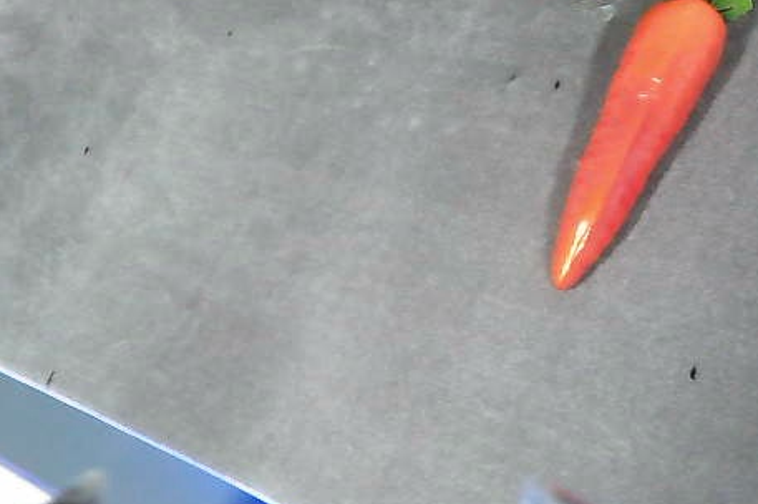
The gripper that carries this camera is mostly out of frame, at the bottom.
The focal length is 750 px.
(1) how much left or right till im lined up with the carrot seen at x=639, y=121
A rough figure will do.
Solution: 14 cm right.
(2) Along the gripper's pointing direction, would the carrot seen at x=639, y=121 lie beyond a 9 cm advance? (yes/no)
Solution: Yes.
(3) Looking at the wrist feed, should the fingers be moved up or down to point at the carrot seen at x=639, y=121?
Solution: Up.
